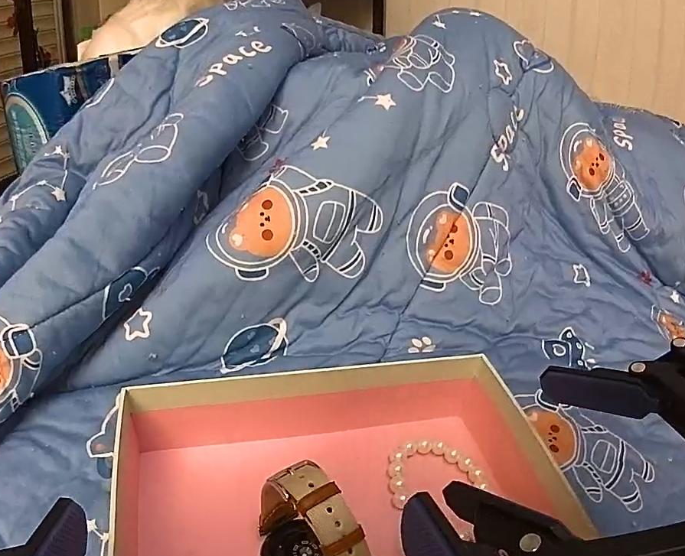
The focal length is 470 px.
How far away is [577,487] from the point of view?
0.24 m

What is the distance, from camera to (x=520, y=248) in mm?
393

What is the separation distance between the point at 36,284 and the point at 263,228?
0.14m

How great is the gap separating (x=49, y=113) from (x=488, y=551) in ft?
1.68

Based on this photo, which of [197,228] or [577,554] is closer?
[577,554]

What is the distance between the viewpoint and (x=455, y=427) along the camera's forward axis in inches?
10.81

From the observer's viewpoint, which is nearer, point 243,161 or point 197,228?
point 197,228

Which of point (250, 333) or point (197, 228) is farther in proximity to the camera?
point (197, 228)

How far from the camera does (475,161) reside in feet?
1.18

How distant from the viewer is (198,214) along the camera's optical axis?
1.129 feet

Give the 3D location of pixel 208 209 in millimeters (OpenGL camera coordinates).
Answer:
(-102, 55, -356)

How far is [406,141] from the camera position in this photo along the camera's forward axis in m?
0.32

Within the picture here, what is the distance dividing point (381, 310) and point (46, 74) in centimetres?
40.2

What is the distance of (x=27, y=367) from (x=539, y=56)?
0.50 meters

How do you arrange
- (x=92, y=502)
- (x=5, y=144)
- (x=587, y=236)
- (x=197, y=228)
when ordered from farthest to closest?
(x=5, y=144)
(x=587, y=236)
(x=197, y=228)
(x=92, y=502)

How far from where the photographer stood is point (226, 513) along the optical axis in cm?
20.2

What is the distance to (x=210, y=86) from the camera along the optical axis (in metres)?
0.32

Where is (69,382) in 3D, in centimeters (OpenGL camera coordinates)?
(-17.1, -6.2, -25.4)

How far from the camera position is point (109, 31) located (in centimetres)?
56.8

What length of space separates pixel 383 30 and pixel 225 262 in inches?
48.14

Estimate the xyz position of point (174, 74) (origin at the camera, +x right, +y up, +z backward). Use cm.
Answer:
(-13.6, 18.7, -37.1)

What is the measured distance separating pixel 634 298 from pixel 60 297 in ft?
1.65

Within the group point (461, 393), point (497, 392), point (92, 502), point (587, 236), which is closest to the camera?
point (92, 502)
